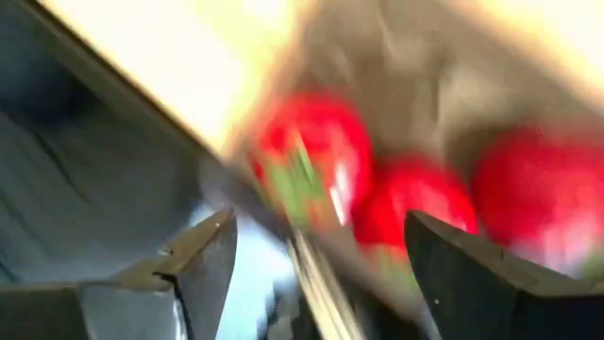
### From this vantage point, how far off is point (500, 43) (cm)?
17.6 centimetres

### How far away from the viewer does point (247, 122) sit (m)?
0.224 metres

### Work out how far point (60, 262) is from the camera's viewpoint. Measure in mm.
373 millimetres

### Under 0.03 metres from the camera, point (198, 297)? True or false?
False

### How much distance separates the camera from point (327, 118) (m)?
0.166 metres

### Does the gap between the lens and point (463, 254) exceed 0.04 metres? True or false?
True

